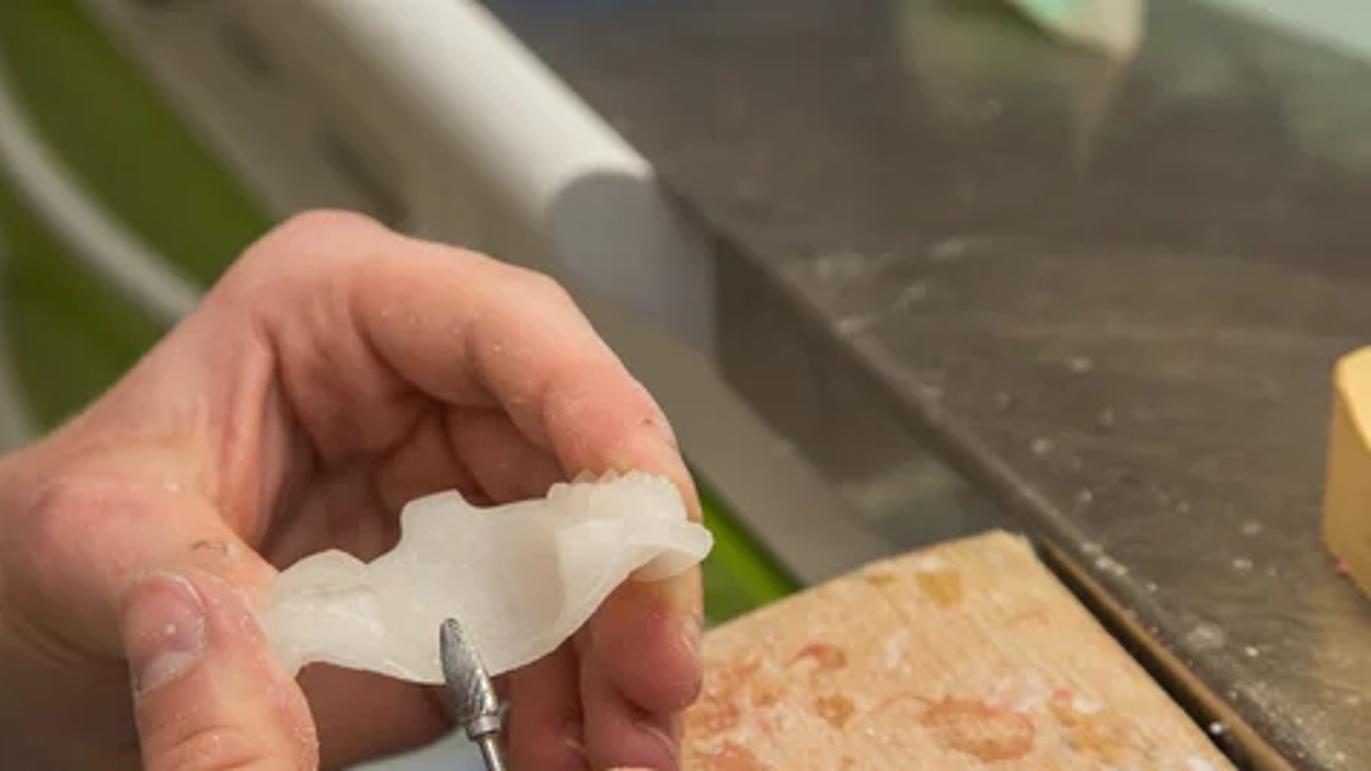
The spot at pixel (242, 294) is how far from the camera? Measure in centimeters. 51.2 centimeters
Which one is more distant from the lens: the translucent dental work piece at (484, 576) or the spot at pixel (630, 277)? The spot at pixel (630, 277)
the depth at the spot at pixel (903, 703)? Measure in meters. 0.436 meters
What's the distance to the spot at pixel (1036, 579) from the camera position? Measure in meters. 0.456 meters
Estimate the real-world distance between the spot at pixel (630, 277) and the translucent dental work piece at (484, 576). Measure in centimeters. 14.9 centimeters
